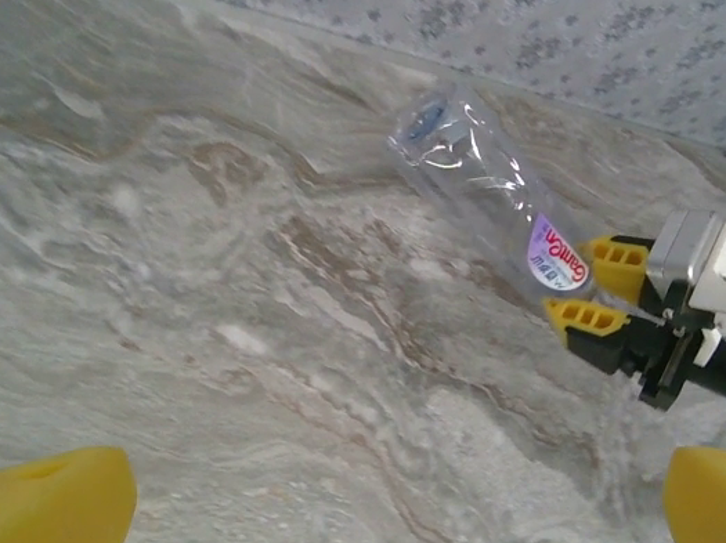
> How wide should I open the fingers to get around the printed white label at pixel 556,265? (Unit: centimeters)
2.7 cm
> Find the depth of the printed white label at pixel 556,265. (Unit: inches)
12.9 in
